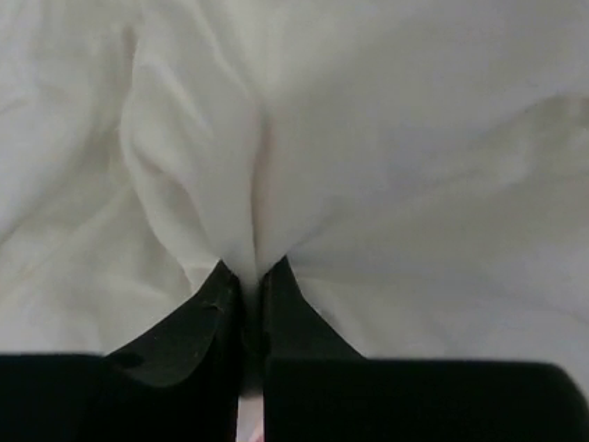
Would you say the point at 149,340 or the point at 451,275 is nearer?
the point at 149,340

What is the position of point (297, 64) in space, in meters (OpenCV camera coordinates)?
(0.001, -0.043, 0.149)

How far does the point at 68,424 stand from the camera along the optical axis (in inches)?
1.25

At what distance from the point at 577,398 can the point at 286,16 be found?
0.14 meters

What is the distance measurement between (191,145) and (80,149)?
4.2 cm

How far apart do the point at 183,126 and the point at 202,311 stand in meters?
0.06

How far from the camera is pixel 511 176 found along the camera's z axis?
0.17 m

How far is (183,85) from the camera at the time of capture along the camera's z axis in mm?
146

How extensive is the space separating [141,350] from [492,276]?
0.12 m

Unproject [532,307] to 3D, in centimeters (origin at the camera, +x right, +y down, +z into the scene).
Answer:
(7.3, 2.6, 17.2)

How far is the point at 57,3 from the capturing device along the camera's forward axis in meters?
0.16

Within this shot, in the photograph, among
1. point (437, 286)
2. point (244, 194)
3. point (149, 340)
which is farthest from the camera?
point (437, 286)

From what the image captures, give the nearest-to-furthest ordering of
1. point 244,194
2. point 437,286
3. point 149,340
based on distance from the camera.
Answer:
point 149,340 < point 244,194 < point 437,286

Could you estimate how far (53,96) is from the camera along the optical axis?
0.522 ft

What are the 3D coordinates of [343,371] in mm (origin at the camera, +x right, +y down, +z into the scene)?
(3, 9, 34)

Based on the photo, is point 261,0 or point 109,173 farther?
point 109,173

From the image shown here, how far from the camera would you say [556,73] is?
6.28 inches

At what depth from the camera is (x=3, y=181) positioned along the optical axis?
0.524 feet

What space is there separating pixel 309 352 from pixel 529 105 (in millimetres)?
116

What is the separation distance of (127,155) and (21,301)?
5.7 centimetres

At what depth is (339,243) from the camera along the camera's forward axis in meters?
0.15

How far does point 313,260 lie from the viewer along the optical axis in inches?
6.02
